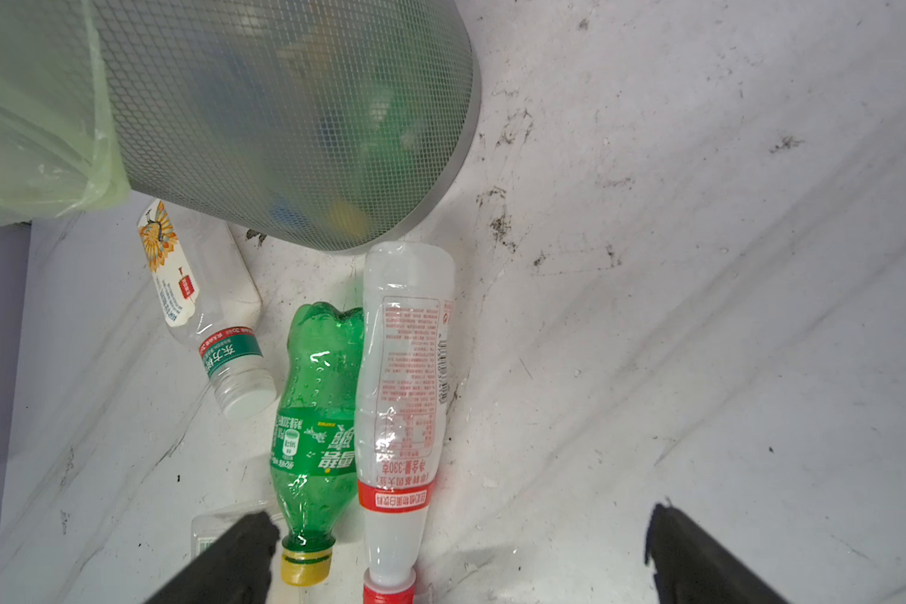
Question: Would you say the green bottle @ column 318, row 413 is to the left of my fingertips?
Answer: yep

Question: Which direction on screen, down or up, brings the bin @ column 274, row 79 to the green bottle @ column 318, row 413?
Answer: down

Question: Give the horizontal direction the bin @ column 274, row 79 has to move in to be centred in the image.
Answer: right

